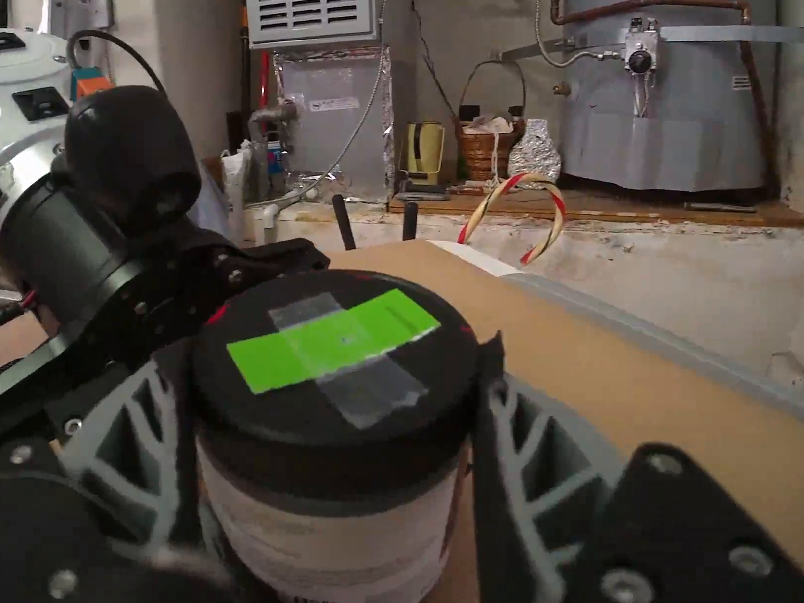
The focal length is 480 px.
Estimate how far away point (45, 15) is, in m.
1.008
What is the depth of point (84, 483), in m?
0.071
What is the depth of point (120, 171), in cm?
14.7
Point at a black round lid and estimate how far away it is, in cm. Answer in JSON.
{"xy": [307, 412], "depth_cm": 9.4}
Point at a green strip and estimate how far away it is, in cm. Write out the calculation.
Position in the image: (337, 341)
Endpoints: (240, 372), (425, 310)
Apparent span = √((425 - 240)² + (372 - 310)²) = 195 px
Real span ≈ 4.9 cm
Distance = focal length × real span / apparent span = 480 × 4.9 / 195 = 12.1 cm
